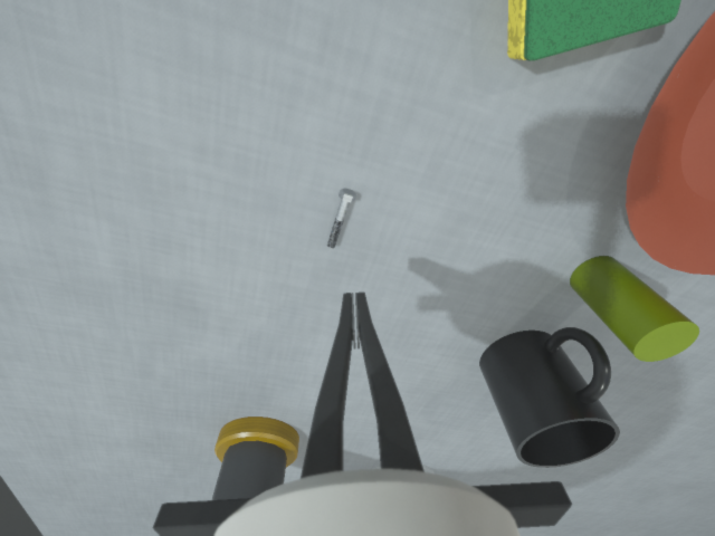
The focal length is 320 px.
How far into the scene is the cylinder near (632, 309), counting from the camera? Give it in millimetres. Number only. 201
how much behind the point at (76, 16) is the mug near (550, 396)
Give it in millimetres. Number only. 85
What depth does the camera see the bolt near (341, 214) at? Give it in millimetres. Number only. 205
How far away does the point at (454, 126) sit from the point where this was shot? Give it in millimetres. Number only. 184
